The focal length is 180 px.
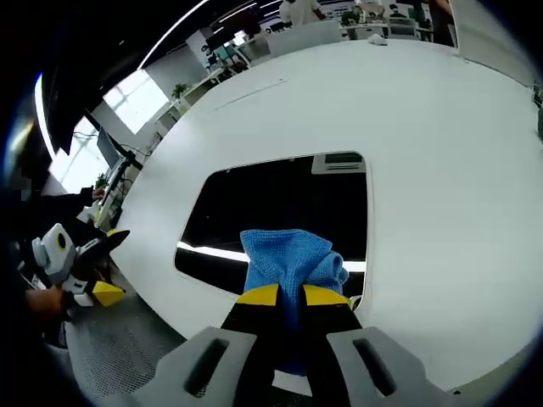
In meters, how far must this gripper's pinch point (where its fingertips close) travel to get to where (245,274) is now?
0.051

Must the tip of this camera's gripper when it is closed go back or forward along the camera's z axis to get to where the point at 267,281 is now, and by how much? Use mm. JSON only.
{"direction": "back", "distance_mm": 20}

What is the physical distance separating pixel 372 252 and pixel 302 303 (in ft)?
0.230

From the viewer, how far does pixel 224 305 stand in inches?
5.81

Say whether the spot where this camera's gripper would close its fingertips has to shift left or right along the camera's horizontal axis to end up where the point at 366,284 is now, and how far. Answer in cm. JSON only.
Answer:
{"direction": "right", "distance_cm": 5.0}

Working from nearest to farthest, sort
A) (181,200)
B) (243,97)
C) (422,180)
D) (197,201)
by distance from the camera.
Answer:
1. (422,180)
2. (197,201)
3. (181,200)
4. (243,97)

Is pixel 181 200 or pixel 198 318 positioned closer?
pixel 198 318

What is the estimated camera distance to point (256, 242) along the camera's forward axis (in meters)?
0.114

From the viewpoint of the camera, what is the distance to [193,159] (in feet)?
1.149

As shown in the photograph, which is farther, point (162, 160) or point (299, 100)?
point (162, 160)

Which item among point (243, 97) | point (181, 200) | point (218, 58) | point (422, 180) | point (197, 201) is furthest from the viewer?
point (218, 58)

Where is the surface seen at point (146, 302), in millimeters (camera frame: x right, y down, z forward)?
(-218, 155, 194)

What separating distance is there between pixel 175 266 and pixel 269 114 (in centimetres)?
30.9

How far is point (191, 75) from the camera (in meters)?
3.696

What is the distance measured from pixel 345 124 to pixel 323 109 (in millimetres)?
62

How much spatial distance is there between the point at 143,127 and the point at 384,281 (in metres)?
5.254

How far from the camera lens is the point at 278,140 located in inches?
9.77

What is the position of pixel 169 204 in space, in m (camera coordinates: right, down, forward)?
(-0.217, -0.003, 0.296)

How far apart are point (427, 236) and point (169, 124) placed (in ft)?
16.014

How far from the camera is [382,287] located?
0.105m

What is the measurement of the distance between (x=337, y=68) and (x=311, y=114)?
0.261 meters

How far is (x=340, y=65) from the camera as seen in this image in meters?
0.358

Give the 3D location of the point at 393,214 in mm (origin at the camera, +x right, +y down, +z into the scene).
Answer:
(95, 6, 129)

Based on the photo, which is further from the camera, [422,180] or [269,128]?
[269,128]

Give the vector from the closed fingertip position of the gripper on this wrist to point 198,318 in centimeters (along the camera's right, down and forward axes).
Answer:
(-10.1, 6.6, 2.2)

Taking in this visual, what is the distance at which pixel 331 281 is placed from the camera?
10.2 cm

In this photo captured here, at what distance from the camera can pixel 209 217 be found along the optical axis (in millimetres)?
215
